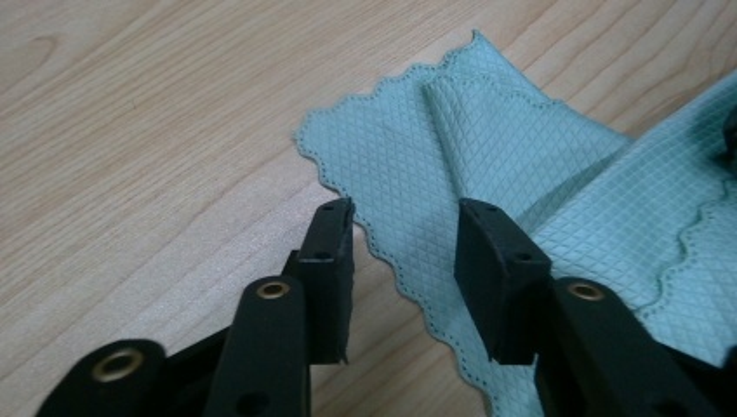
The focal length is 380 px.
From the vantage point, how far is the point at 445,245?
4.48 inches

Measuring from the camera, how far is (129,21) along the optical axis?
5.73 inches

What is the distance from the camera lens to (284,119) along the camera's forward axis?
0.425 ft

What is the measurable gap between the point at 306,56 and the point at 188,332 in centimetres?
10.1

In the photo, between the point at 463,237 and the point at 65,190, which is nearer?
the point at 463,237

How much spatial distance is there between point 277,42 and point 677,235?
0.141m

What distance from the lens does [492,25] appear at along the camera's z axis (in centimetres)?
14.5

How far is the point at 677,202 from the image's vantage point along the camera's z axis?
100 mm

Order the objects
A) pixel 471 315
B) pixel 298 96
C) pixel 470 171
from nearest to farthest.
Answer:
1. pixel 471 315
2. pixel 470 171
3. pixel 298 96

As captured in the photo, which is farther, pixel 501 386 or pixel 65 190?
pixel 65 190

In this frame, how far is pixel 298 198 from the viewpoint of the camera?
0.119 metres

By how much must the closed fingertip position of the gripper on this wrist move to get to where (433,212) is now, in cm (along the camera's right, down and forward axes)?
(1.1, -0.6, 0.4)

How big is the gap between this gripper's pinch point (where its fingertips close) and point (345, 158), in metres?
0.031

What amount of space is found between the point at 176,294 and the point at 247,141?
2.08 inches

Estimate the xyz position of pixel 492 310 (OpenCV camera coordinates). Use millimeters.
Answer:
(24, 19, 73)

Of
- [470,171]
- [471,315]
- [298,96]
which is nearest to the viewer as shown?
[471,315]

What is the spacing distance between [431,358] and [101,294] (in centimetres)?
9.6

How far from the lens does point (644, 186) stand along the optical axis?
99 millimetres

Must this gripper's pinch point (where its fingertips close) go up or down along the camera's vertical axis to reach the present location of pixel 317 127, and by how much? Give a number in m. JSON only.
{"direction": "up", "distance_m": 0.035}

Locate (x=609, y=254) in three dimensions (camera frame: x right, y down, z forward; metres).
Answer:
(0.060, 0.011, 0.094)

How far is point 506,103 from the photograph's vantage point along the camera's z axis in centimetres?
11.3

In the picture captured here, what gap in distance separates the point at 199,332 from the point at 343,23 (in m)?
0.120

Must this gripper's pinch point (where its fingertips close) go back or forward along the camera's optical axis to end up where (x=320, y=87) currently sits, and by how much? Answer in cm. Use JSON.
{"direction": "forward", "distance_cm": 2.1}

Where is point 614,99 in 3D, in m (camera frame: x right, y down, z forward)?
(0.087, -0.039, 0.133)

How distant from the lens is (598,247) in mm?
95

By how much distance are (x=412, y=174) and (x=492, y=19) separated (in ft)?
0.247

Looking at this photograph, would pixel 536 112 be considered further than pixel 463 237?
Yes
